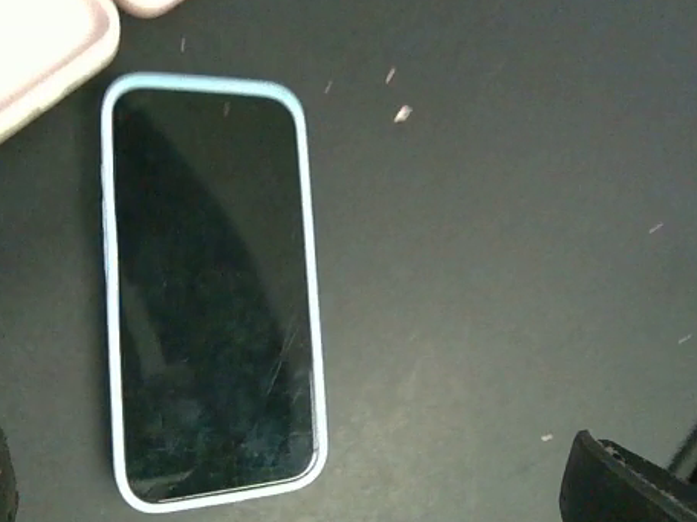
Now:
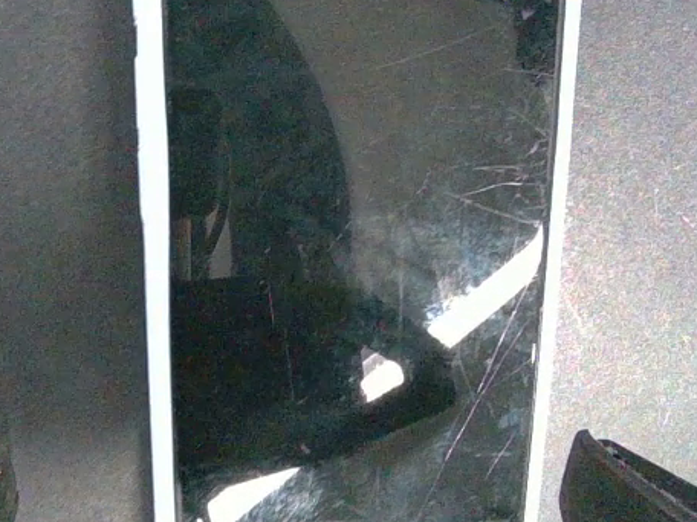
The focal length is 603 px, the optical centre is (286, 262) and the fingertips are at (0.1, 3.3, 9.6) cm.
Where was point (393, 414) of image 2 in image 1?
[235, 368]
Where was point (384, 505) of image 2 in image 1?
[235, 420]
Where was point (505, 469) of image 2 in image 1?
[302, 402]
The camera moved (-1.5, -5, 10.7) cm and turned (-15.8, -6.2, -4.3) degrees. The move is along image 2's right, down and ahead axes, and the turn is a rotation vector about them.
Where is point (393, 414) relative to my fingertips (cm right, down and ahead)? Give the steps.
In image 1: (235, 368)
Lens distortion: small
Without the rotation = (235, 368) rotated by (15.8, 6.2, 4.3) degrees = (299, 199)
Shift in y = 199 - 414 = -215 px
Pixels from centre = 199 - 262 = -63 px
Depth = (focal length * move down - pixels from centre * move ahead) / shift = (603 * (-5) - (-63) * 10.7) / (-215) = (-3015 - (-674.1)) / (-215) = -2340.9 / (-215) = 10.9 cm
Right of the camera = (x - centre x) * depth / focal length = (393 - 286) * 10.9 / 603 = 1.9 cm
Down from the camera = (y - centre y) * depth / focal length = (414 - 262) * 10.9 / 603 = 2.7 cm
Offset = (right, down, depth) - fingertips = (1.9, 2.7, 10.9) - (0.1, 3.3, 9.6) = (1.8, -0.6, 1.3) cm
Between the fingers? maybe
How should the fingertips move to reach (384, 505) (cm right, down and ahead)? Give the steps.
In image 1: (235, 420)
Lens distortion: small
Without the rotation = (235, 420) rotated by (15.8, 6.2, 4.3) degrees = (296, 248)
Shift in y = 248 - 505 = -257 px
Pixels from centre = 248 - 262 = -14 px
Depth = (focal length * move down - pixels from centre * move ahead) / shift = (603 * (-5) - (-14) * 10.7) / (-257) = (-3015 - (-149.8)) / (-257) = -2865.2 / (-257) = 11.1 cm
Right of the camera = (x - centre x) * depth / focal length = (384 - 286) * 11.1 / 603 = 1.8 cm
Down from the camera = (y - centre y) * depth / focal length = (505 - 262) * 11.1 / 603 = 4.5 cm
Offset = (right, down, depth) - fingertips = (1.8, 4.5, 11.1) - (0.1, 3.3, 9.6) = (1.7, 1.2, 1.5) cm
Between the fingers? no
